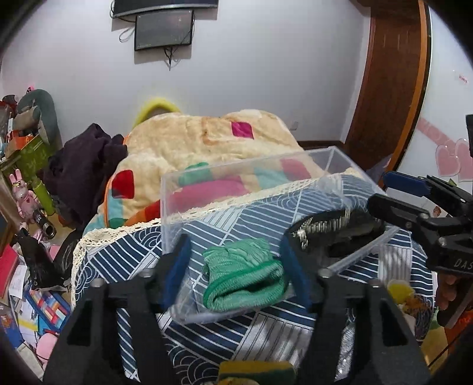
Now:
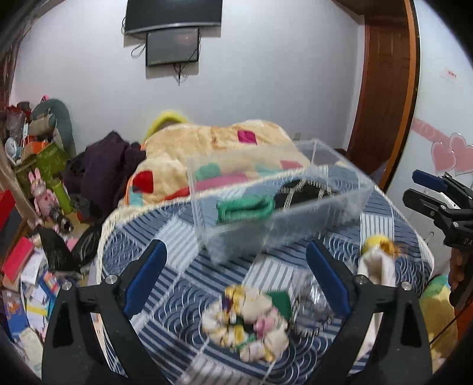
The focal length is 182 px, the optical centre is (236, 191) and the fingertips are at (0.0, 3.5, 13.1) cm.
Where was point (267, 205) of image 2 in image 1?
[278, 282]
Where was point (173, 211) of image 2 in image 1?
[150, 238]
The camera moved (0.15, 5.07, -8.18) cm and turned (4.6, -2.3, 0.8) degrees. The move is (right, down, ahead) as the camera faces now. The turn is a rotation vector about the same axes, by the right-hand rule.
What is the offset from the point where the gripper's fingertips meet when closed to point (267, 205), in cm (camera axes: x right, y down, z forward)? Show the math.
Match in image 1: (278, 282)
Lens distortion: significant, but it mostly cancels in the depth
With the camera's turn undone = (278, 282) rotated by (-4.6, 2.3, -0.8) degrees = (289, 301)
Shift in y = 301 - 205 = 96 px
Pixels from centre = 301 - 191 = 110 px
Depth = (focal length * move down - pixels from centre * move ahead) / shift = (182 * 5.07 - 110 * (-8.18)) / 96 = (922.74 - (-899.8)) / 96 = 1822.54 / 96 = 19.0 cm
Right of the camera = (x - centre x) * depth / focal length = (267 - 236) * 19.0 / 182 = 3.2 cm
Down from the camera = (y - centre y) * depth / focal length = (205 - 191) * 19.0 / 182 = 1.5 cm
From the fingertips = (right, down, depth) - fingertips = (3.2, 1.5, 19.0) - (0.0, 3.5, 13.1) = (3.2, -2.0, 5.9) cm
Between the fingers? no
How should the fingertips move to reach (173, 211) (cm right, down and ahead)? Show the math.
Match in image 1: (150, 238)
Lens distortion: too large to triangulate
Depth ~ 30.0 cm
Right of the camera ~ -10.9 cm
Down from the camera ~ 3.3 cm
From the fingertips = (right, down, depth) - fingertips = (-10.9, 3.3, 30.0) - (0.0, 3.5, 13.1) = (-10.9, -0.2, 16.9) cm
Between the fingers? no
